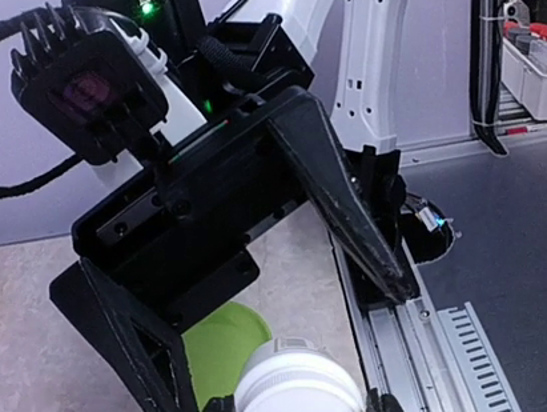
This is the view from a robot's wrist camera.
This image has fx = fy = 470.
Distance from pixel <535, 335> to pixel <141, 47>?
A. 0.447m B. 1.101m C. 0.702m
A

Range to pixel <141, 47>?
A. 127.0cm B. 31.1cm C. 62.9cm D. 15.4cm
D

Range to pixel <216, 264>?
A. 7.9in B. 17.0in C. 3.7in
A

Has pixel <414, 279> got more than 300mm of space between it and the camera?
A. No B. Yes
B

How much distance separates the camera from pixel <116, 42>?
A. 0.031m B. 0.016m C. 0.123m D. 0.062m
C

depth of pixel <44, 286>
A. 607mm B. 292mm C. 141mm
A

